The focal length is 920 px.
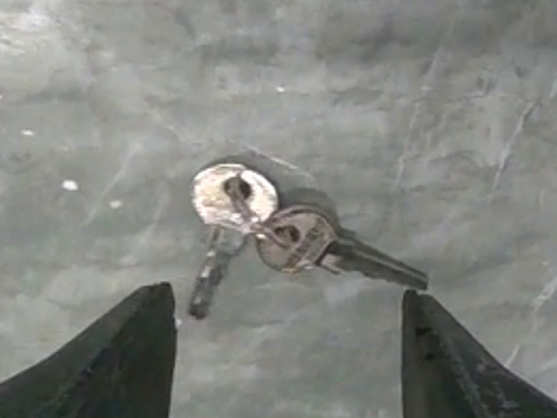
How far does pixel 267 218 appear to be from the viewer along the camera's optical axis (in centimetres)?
21.6

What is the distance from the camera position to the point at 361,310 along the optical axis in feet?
0.76

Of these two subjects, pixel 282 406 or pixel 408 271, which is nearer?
pixel 408 271

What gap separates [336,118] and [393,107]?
0.01 m

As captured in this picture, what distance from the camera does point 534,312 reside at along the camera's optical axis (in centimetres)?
23.2

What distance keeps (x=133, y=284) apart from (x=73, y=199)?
2.7 centimetres

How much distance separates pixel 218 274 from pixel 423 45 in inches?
2.90

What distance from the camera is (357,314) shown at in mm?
231

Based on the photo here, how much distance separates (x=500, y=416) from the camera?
0.09m

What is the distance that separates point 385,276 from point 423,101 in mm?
46

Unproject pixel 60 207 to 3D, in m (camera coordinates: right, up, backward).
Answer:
(-0.050, 0.000, -0.215)

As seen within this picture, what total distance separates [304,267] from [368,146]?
0.04m

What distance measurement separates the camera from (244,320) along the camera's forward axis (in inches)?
9.13

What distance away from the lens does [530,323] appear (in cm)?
23.4

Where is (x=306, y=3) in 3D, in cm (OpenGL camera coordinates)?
(0.6, 4.3, -19.1)

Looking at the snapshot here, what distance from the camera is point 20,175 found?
0.692 ft

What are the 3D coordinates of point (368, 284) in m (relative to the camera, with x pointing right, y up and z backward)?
(0.022, -0.019, -0.227)

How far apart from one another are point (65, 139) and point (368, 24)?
0.234 feet

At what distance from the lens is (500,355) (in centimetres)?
23.9

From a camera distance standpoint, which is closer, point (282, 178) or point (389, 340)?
point (282, 178)

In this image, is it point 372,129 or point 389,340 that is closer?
point 372,129
